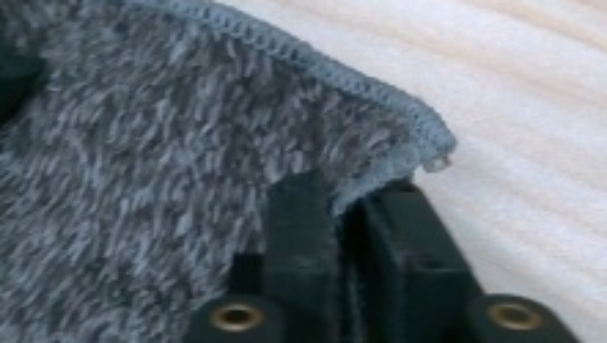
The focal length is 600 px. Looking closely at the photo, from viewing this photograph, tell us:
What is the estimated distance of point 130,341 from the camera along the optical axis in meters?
0.090

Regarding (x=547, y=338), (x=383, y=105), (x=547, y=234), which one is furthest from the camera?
(x=547, y=234)

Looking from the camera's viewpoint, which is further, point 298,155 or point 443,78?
point 443,78

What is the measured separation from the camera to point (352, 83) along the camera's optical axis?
0.091 meters

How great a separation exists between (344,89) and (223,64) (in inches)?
0.81

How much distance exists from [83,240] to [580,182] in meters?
0.090

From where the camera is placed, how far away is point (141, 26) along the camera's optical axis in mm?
101

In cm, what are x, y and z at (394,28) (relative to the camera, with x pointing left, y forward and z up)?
(-2.0, 13.1, 3.1)

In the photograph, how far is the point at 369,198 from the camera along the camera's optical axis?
0.085m

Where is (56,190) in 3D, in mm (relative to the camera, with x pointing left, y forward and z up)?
(42, 99, -3)

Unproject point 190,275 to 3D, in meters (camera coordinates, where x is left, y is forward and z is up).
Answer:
(0.018, 0.092, -0.016)

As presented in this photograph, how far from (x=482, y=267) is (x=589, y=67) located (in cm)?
4.8

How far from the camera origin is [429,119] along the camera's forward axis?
8.6 cm

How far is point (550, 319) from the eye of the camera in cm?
6.6

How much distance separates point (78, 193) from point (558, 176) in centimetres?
8.8

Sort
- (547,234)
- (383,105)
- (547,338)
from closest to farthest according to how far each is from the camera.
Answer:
(547,338)
(383,105)
(547,234)

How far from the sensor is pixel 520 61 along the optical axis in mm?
125

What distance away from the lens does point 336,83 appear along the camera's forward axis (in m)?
0.091

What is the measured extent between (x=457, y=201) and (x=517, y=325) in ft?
0.167

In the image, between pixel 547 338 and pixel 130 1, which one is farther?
pixel 130 1

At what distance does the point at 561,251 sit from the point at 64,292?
0.087 meters

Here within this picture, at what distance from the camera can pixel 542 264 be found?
109 mm

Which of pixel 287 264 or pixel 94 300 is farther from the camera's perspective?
pixel 94 300
